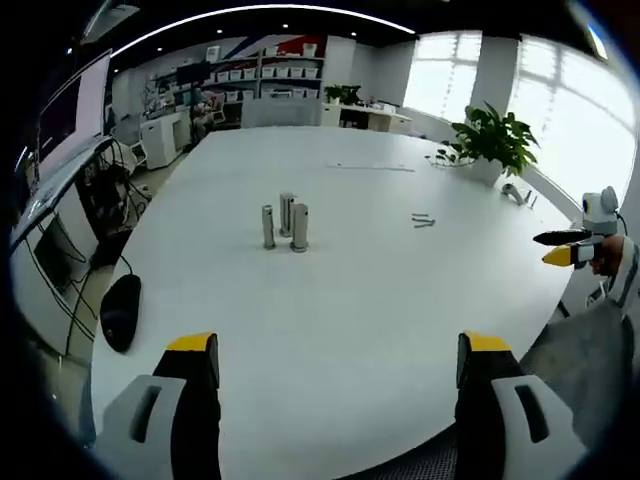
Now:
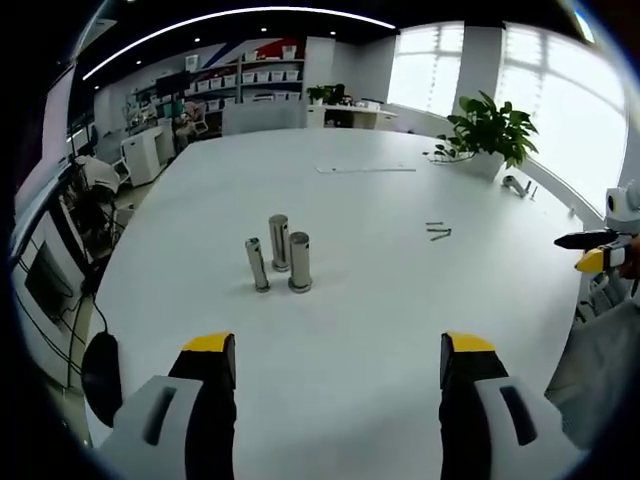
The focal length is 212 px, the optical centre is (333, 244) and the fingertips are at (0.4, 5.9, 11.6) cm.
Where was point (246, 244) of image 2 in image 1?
[262, 208]
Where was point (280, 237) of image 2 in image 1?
[287, 209]
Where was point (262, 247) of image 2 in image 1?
[273, 214]
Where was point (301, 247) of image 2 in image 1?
[302, 214]
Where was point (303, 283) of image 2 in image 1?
[301, 245]
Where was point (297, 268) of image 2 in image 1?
[297, 233]
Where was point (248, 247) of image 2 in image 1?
[263, 211]
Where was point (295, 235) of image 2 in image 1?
[298, 206]
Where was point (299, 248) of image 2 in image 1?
[300, 215]
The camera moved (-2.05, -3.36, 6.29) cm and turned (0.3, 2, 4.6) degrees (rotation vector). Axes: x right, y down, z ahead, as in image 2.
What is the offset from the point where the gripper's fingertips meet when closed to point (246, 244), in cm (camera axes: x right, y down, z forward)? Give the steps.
Same point in image 1: (262, 208)
Lens distortion: too large to triangulate
Depth: about 17.6 cm
Right of the camera: about -7.7 cm
Down from the camera: about 0.0 cm
From the fingertips = (right, down, depth) - fingertips = (-7.7, 0.0, 17.6) - (0.4, 5.9, 11.6) = (-8.1, -5.9, 6.0) cm
Between the fingers? no
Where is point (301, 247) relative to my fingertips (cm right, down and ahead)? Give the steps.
Same point in image 1: (302, 214)
Lens distortion: small
Without the rotation = (302, 214) rotated by (-0.3, -2, -4.6) degrees = (292, 218)
Parallax in y = 218 - 247 = -29 px
Pixels from centre = 218 - 244 = -26 px
Depth = (focal length * move down - pixels from centre * move ahead) / parallax = (212 * (-3.36) - (-26) * 6.29) / (-29) = (-712.32 - (-163.54)) / (-29) = -548.78 / (-29) = 18.9 cm
Right of the camera = (x - centre x) * depth / focal length = (301 - 333) * 18.9 / 212 = -2.9 cm
Down from the camera = (y - centre y) * depth / focal length = (247 - 244) * 18.9 / 212 = 0.3 cm
From the fingertips = (right, down, depth) - fingertips = (-2.9, 0.3, 18.9) - (0.4, 5.9, 11.6) = (-3.3, -5.6, 7.3) cm
Between the fingers? no
